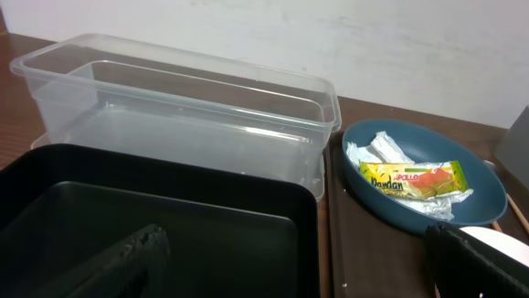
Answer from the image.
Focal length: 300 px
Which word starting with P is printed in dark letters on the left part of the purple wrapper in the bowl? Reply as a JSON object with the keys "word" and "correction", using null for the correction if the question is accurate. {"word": "Pandan", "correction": "The wrapper is mainly yellow and orange, not purple."}
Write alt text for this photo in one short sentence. A clear plastic container, a black tray and a blue bowl holding wrappers sit on a dark brown table.
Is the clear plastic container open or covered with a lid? open, no lid
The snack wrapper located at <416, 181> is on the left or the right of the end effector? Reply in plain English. With the gripper as reference, the snack wrapper located at <416, 181> sits to the right.
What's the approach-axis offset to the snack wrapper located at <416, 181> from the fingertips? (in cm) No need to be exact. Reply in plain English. Moving straight along its axis, the tool tip reaches the level of the snack wrapper located at <416, 181> after 24 centimeters.
